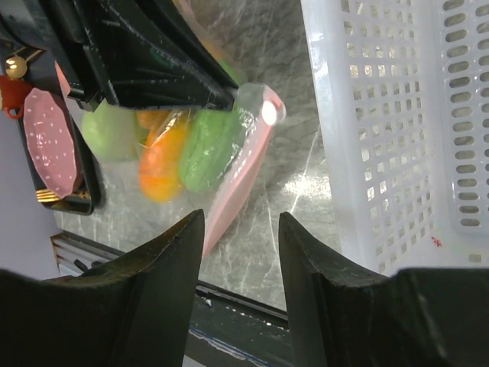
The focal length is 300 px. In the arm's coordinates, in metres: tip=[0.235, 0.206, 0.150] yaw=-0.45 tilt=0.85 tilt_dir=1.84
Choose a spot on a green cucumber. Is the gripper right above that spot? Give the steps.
Green cucumber: pixel (210, 145)
Spot straight below the gripper: (344, 168)
Offset right in the image ≈ -0.104 m
Offset up in the image ≈ 0.017 m
Image right, in the arm's axes = (cos(yaw), sin(yaw)) = (cos(-0.45), sin(-0.45)) = (0.900, -0.435)
Image up, in the arm's axes = (-sin(yaw), cos(yaw)) = (0.435, 0.900)
Move = offset right × image right + offset up × image up = -0.104 × (0.900, -0.435) + 0.017 × (0.435, 0.900) = (-0.086, 0.061) m
Goal = tip + move = (0.235, 0.206) + (-0.086, 0.061) = (0.149, 0.267) m
Distance to move = √((-0.086)² + 0.061²) = 0.105 m
Lined up (within 0.02 m)? 0.105 ≥ 0.02, so no
